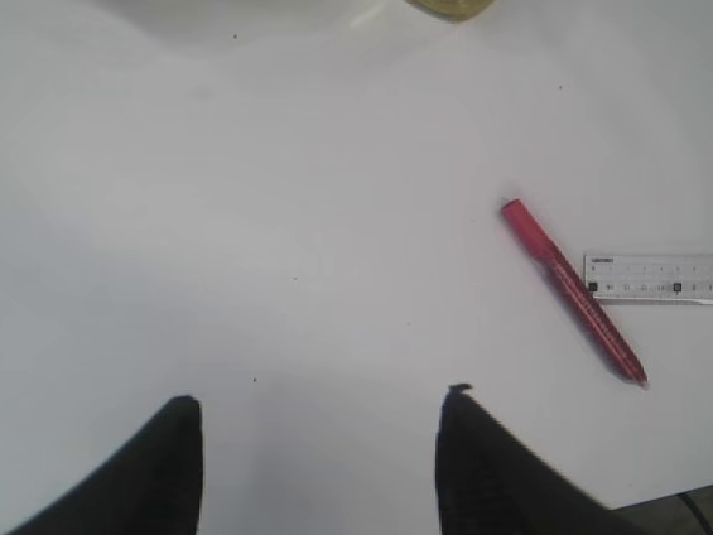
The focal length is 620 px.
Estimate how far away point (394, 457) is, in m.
0.331
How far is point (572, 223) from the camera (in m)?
0.350
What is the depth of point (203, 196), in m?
0.313
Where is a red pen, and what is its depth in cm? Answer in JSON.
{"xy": [540, 246], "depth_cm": 33.7}
